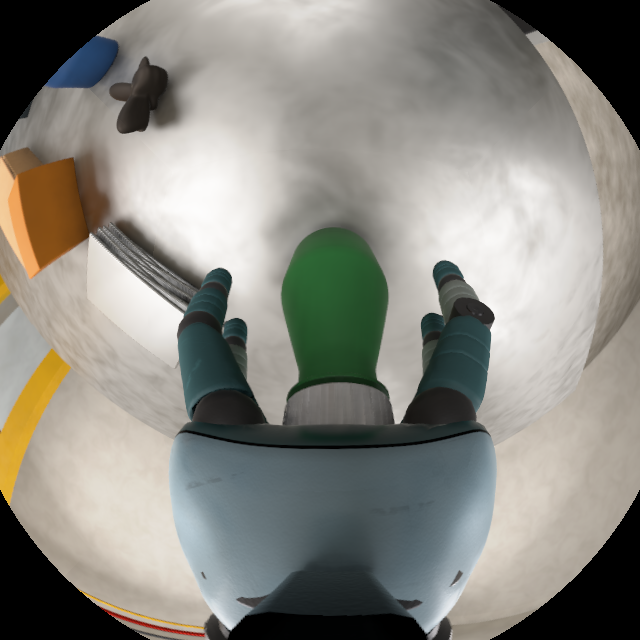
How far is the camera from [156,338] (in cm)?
16.8

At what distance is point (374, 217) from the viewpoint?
0.13 metres

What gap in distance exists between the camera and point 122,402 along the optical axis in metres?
0.38

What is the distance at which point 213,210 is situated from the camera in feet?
0.43

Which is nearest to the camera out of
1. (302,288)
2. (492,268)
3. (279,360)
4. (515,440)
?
(302,288)

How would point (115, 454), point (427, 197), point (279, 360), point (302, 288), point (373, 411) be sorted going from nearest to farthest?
point (373, 411) < point (302, 288) < point (427, 197) < point (279, 360) < point (115, 454)

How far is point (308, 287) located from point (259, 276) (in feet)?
0.29

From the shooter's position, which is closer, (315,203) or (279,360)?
(315,203)

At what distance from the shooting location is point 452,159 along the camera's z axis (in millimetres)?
100

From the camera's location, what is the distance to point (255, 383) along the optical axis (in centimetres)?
25.0

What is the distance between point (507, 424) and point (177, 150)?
769 millimetres

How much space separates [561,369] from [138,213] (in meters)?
0.70

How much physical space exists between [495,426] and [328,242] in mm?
588

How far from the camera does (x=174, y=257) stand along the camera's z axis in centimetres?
15.2

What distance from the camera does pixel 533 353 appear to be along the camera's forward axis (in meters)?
0.21

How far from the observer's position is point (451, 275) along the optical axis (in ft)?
0.30

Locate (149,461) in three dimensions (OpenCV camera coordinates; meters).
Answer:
(-2.542, 2.109, 2.054)

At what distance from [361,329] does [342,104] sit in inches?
5.29

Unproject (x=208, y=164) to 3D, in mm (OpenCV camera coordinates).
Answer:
(-76, -106, 109)

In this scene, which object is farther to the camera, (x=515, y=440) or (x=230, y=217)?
(x=515, y=440)

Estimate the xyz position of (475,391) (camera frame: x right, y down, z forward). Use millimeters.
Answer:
(38, 17, 42)

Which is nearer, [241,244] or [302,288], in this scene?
[302,288]

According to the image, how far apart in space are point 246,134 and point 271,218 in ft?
0.21
